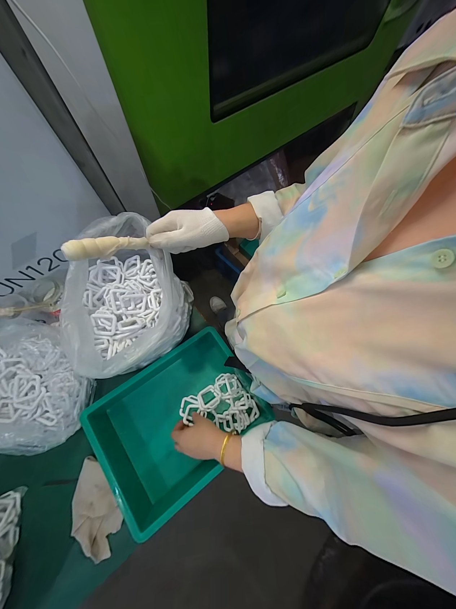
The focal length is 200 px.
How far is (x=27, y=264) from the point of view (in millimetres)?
453

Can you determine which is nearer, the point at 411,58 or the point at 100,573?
the point at 411,58

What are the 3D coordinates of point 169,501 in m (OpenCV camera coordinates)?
(-0.132, 0.447, 0.459)

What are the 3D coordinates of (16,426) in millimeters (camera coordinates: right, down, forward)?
(-431, 248, 413)

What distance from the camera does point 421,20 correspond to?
2.841 feet

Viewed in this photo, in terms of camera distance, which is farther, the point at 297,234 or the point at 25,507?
the point at 25,507

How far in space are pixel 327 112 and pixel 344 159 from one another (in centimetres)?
105.4

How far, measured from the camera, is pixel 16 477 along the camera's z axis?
451mm

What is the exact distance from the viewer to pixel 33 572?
41.7 cm

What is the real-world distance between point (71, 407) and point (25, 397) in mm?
87

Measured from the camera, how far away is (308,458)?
0.281 m

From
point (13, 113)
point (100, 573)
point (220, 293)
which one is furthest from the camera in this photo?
point (220, 293)

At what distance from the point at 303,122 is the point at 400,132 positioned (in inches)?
39.00

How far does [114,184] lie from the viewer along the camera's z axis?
17.88 inches

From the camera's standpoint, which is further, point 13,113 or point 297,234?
point 13,113

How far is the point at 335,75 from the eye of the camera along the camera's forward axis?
76.0 cm

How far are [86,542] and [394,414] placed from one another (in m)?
0.651

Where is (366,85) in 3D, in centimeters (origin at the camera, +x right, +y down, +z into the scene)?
(63.2, -99.5, 92.2)

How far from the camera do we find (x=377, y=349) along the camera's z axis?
0.482 feet

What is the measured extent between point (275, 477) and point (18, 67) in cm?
60.6

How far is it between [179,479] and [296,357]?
47.6 cm

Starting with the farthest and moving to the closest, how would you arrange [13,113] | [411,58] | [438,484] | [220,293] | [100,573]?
[220,293] → [100,573] → [13,113] → [411,58] → [438,484]

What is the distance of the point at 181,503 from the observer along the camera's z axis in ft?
1.274
